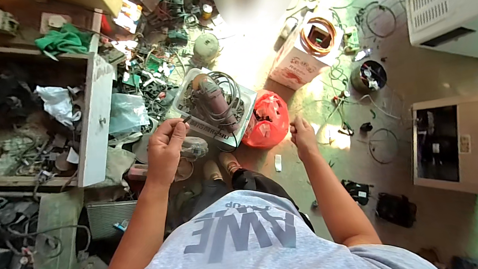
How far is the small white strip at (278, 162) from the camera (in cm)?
150.9
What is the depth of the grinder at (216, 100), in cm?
85.4
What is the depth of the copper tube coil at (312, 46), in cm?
113.3
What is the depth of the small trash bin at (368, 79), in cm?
161.1
